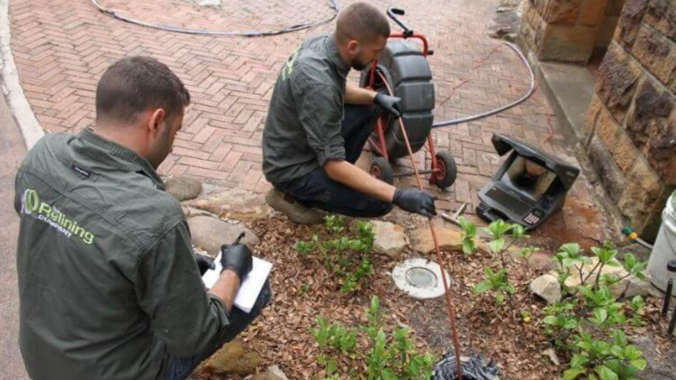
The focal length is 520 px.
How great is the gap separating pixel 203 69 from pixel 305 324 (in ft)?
11.7

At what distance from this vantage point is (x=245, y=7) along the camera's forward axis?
23.7 ft

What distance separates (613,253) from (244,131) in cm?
300

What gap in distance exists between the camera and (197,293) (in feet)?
5.16

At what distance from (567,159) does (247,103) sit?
2.95 metres

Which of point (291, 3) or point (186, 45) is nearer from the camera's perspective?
point (186, 45)

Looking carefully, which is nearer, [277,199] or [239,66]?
[277,199]

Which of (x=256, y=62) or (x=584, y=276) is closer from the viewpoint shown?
(x=584, y=276)

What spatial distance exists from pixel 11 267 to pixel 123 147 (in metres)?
1.98

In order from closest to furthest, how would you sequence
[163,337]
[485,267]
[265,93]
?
1. [163,337]
2. [485,267]
3. [265,93]

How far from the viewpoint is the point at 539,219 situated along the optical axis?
3562mm

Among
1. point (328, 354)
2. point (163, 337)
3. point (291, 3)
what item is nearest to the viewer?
point (163, 337)

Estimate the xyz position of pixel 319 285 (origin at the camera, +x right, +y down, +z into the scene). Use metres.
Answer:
(-0.10, 0.52, 2.86)

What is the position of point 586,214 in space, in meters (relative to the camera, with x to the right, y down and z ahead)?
(1.86, 0.18, 3.89)

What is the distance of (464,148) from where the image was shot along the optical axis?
4586 mm

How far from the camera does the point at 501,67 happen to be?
6445 mm

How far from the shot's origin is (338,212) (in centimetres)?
315

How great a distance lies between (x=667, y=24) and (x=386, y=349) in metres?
2.76

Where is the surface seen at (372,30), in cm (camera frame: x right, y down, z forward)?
(18, -84, 272)

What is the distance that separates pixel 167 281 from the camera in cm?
145

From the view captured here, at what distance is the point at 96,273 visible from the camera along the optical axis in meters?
1.40

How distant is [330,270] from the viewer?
2904 millimetres

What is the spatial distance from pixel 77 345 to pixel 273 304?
1.31 m
